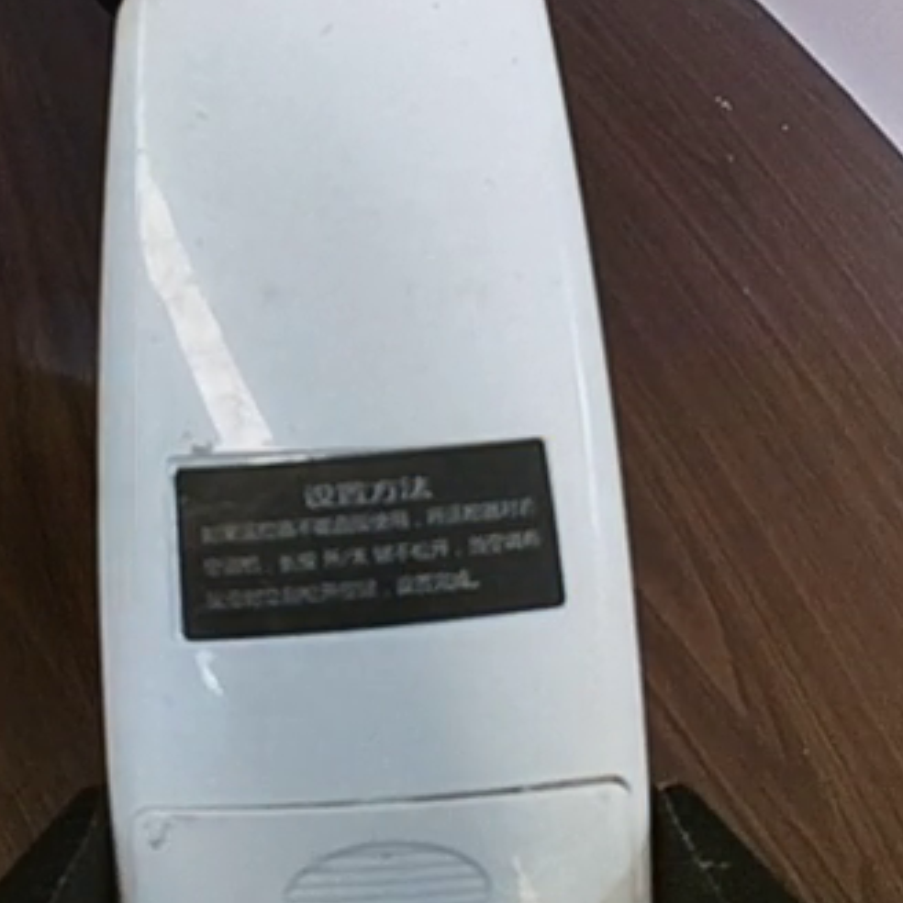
What's your best estimate of how long the dark label near (x=441, y=532) is, in metres? Round it. 0.03
